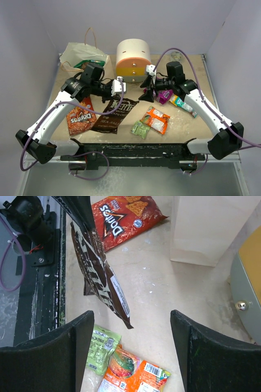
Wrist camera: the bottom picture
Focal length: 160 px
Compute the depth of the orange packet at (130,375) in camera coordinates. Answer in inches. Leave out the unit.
13.0

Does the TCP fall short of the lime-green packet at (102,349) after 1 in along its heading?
Yes

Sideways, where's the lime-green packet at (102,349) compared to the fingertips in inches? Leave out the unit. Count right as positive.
-2.8

